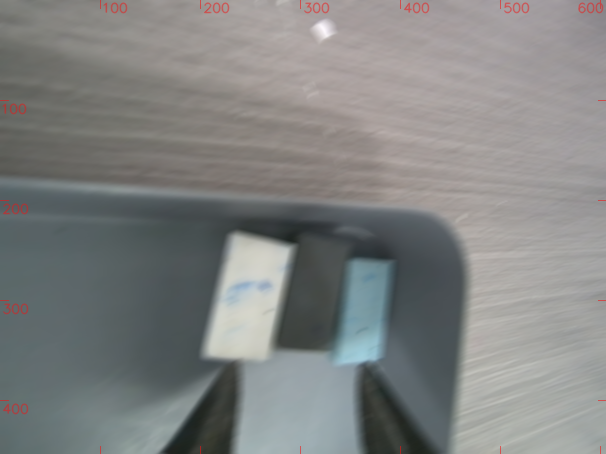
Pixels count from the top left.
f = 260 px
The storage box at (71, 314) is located 8.4 cm from the end effector's fingertips.
